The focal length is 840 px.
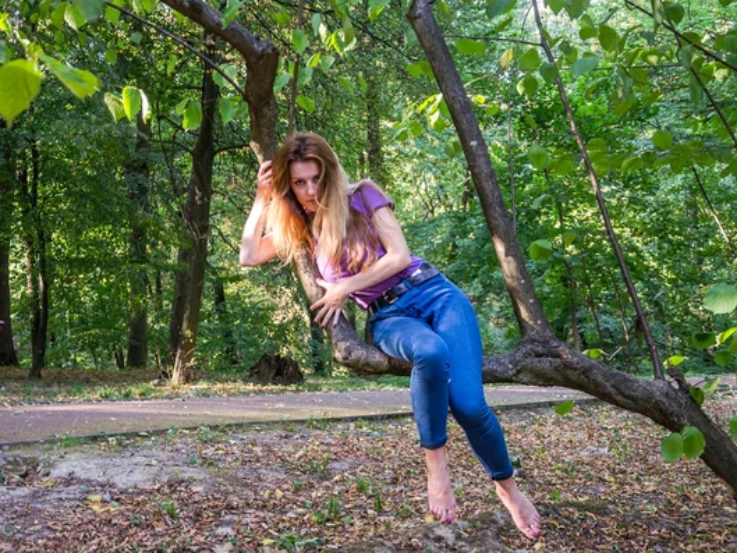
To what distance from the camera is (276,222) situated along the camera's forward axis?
355cm

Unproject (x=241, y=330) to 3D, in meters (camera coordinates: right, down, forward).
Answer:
(-3.14, 1.34, 20.77)

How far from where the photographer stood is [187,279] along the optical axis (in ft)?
49.8

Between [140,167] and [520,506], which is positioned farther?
[140,167]

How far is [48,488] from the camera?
6.17 metres

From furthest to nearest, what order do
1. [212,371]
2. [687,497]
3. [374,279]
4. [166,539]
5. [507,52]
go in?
[212,371], [687,497], [166,539], [507,52], [374,279]

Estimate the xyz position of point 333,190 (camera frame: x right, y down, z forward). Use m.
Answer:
(-0.14, -0.35, 3.43)

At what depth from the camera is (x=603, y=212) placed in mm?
3672

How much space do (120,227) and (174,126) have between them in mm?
2162

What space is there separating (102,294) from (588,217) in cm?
1010

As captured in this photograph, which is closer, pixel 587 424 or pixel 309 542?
pixel 309 542

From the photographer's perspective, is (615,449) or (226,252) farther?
(226,252)

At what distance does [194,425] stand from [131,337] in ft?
42.4

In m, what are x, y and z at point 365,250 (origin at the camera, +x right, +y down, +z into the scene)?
(-0.01, -0.11, 3.43)

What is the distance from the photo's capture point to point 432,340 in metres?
3.24

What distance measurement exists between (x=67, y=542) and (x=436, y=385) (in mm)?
3131

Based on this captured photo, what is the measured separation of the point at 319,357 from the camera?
21.1 meters

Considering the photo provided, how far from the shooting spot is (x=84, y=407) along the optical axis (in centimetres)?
1018

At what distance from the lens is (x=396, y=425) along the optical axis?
10.2 meters

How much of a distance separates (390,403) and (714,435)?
27.8 feet

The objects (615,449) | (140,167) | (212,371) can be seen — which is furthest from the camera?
(212,371)

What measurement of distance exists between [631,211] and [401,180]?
9036 mm

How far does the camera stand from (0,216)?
15.6 meters
